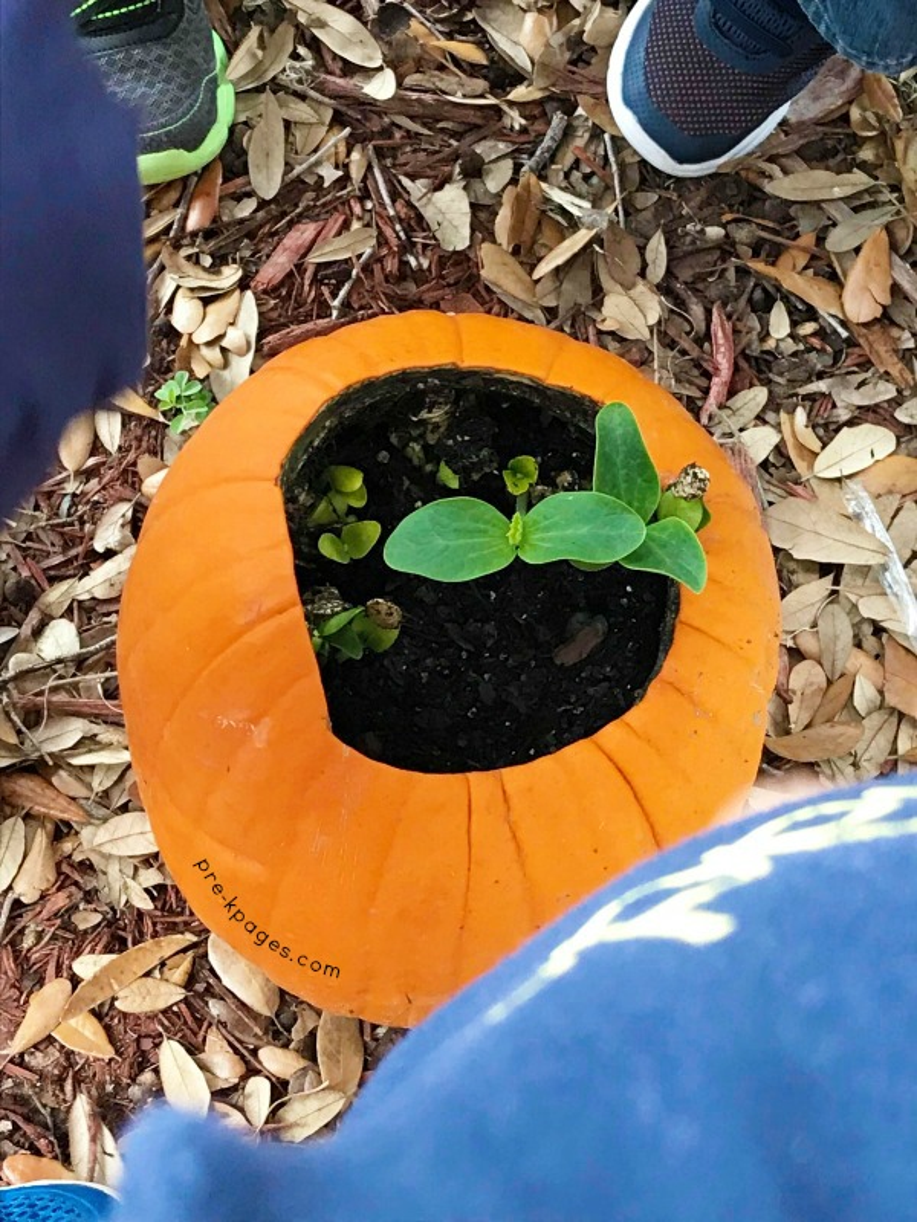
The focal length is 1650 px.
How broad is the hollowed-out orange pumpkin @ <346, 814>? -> Measured across, the hollowed-out orange pumpkin @ <346, 814> comes to 26.3 cm.
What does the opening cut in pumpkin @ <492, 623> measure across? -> Measured across, the opening cut in pumpkin @ <492, 623> comes to 17.0 cm.
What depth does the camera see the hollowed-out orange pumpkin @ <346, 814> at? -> Looking through the camera, the hollowed-out orange pumpkin @ <346, 814> is about 62.8 cm away.
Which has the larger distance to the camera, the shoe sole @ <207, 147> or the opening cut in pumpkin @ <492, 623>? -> When the shoe sole @ <207, 147> and the opening cut in pumpkin @ <492, 623> are compared by camera distance, the farther is the shoe sole.
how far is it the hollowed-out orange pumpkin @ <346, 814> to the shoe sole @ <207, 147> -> The estimated distance from the shoe sole @ <207, 147> to the hollowed-out orange pumpkin @ <346, 814> is 39.6 cm.
